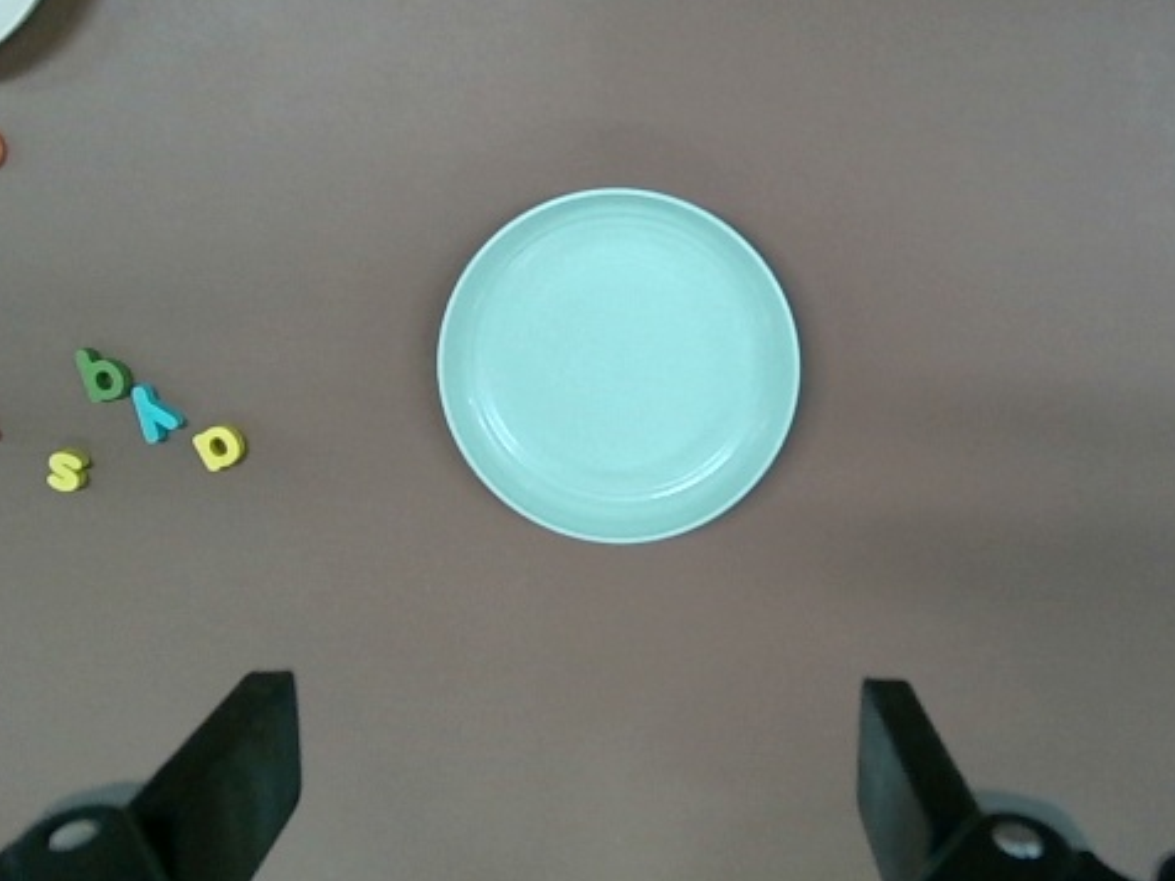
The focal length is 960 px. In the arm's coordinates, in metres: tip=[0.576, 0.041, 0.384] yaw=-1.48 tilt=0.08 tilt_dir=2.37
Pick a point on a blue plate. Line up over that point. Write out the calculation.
Blue plate: at (620, 336)
Where the gripper would land: (663, 345)
Offset right in the picture ≈ -0.025 m
Offset up in the picture ≈ 0.005 m
Picture right, in the arm's axes = (cos(yaw), sin(yaw)) = (cos(-1.48), sin(-1.48)) = (0.091, -0.996)
Picture up, in the arm's axes = (-sin(yaw), cos(yaw)) = (0.996, 0.091)
Move = offset right × picture right + offset up × picture up = -0.025 × (0.091, -0.996) + 0.005 × (0.996, 0.091) = (0.003, 0.025) m
Target = tip + move = (0.576, 0.041) + (0.003, 0.025) = (0.579, 0.066) m
Length of the move = √(0.003² + 0.025²) = 0.025 m
Lined up before the move (within 0.02 m)? 0.025 ≥ 0.02, so no
